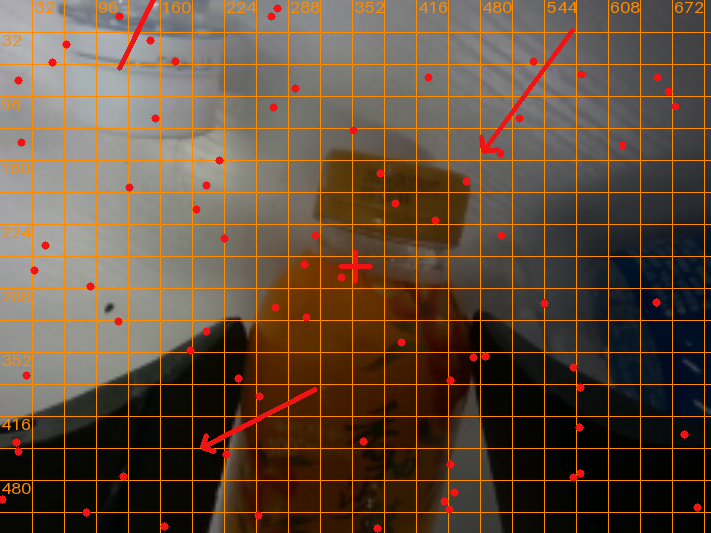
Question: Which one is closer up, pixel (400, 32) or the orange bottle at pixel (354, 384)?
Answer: Should be the orange bottle at pixel (354, 384).

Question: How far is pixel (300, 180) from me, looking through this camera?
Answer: Roughly 15.6 centimeters.

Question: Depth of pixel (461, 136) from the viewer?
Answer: Depth: 15.2 centimeters.

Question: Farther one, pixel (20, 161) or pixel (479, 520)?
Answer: Pixel (479, 520) is further away.

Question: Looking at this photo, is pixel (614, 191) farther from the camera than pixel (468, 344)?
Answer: Yes

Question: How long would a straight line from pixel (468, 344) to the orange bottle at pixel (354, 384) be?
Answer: Roughly 3.6 centimeters.

